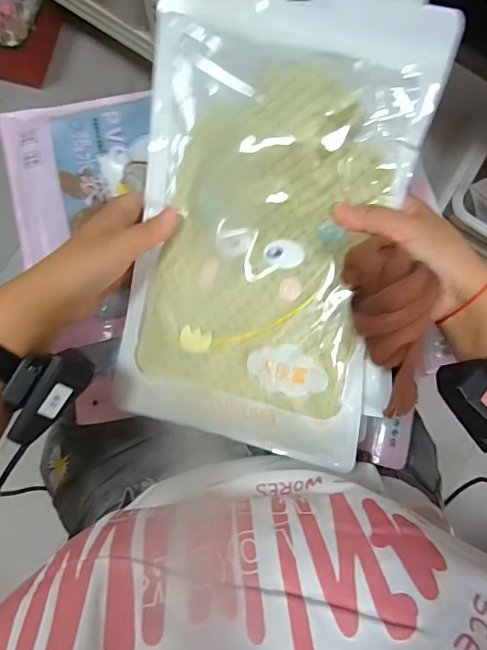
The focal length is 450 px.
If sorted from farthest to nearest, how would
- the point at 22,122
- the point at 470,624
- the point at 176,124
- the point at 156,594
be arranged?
the point at 22,122 → the point at 176,124 → the point at 156,594 → the point at 470,624

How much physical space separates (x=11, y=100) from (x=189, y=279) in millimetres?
847

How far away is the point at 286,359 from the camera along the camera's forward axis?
0.330 metres

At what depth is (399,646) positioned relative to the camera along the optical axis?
0.171 metres

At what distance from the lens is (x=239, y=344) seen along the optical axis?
1.151ft

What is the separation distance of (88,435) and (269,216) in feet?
1.021

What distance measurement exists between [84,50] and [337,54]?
33.92 inches

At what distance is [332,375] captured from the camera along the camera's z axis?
318mm

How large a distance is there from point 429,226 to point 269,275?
123mm

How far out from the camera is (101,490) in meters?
0.430

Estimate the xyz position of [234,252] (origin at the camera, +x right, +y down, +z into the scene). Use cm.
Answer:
(-0.7, -5.5, 33.9)

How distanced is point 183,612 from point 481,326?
0.852 feet

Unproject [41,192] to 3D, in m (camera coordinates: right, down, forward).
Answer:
(-0.192, -0.127, 0.426)

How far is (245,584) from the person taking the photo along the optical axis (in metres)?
0.200

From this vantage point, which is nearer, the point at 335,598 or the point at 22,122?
the point at 335,598

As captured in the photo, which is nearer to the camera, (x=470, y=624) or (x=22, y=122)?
(x=470, y=624)

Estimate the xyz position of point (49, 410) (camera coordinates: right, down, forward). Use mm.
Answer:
(-135, 59, 314)

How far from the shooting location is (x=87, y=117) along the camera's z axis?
434mm

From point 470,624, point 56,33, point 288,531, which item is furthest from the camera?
point 56,33

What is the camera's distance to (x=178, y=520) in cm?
23.3

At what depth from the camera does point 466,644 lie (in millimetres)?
166

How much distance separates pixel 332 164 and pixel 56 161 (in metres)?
0.265

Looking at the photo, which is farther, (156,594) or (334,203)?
(334,203)
